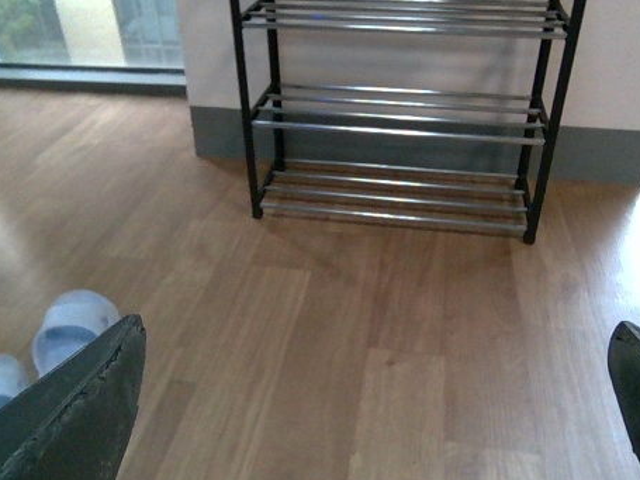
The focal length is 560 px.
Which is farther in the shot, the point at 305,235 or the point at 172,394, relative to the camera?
the point at 305,235

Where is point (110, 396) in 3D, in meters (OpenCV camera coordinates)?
(-0.032, 0.024, 0.086)

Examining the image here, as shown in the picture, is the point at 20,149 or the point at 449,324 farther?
the point at 20,149

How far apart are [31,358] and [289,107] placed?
0.651 m

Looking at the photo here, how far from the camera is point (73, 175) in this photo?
122.1 cm

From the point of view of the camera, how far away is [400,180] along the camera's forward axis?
114.4 centimetres

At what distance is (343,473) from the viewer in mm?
640

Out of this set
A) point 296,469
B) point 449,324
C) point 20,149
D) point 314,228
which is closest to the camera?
point 296,469

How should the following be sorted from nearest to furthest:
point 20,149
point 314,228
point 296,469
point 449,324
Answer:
point 296,469 → point 449,324 → point 314,228 → point 20,149

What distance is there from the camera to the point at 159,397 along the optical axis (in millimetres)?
728

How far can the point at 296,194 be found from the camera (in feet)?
3.665

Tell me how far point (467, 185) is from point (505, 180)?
86mm

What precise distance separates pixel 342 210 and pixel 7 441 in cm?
100.7

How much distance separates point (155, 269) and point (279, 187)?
0.298 metres

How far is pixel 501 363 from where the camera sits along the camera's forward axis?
752 mm

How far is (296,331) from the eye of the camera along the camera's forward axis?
812 millimetres

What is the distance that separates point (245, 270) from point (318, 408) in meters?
0.297

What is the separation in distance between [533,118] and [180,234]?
69.4 centimetres

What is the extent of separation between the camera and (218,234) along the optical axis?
3.332 feet

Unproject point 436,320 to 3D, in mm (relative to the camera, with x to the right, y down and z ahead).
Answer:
(170, 116, 820)

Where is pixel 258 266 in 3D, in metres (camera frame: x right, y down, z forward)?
(-0.102, 0.043, 0.934)

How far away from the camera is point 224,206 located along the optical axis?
1094 millimetres
